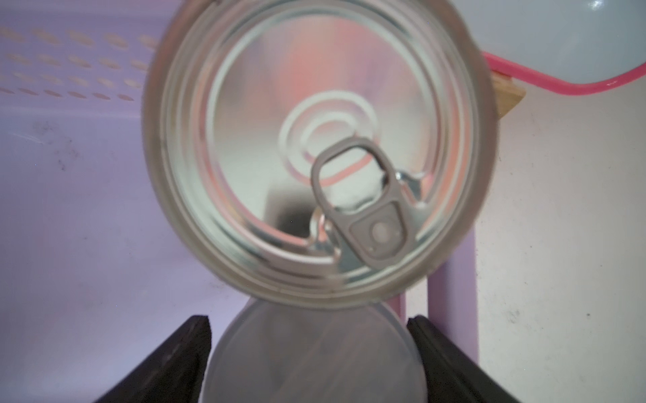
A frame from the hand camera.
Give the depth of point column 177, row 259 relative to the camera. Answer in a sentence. The camera is 160 millimeters from point column 177, row 259.
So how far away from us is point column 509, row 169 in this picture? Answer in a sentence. I'd estimate 179 millimeters.
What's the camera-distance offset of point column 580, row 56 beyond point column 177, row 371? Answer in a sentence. The gap is 41 millimeters.
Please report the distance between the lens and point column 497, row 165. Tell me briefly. Close to 179 millimeters.
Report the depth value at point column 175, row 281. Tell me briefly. Close to 159 millimeters.
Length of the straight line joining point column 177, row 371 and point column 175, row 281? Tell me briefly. About 101 millimeters.
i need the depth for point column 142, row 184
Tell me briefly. 163 millimeters from the camera.
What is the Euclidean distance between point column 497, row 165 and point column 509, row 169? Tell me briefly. Estimated: 11 millimeters.
